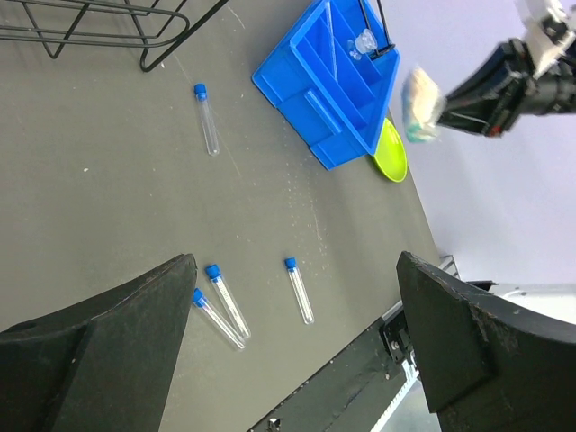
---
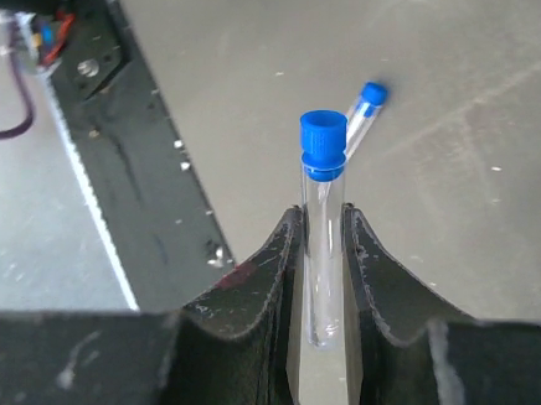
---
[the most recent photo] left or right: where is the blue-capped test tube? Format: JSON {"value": "right"}
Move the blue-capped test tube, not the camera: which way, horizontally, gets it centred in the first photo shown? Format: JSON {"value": "right"}
